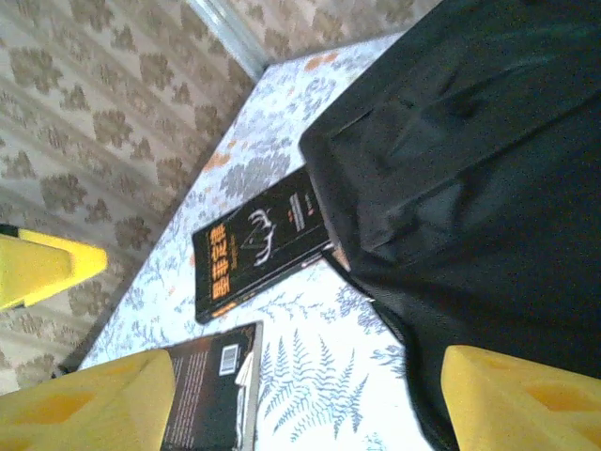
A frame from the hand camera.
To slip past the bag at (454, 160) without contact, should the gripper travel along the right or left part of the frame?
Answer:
Left.
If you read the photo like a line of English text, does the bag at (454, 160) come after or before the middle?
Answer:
After.
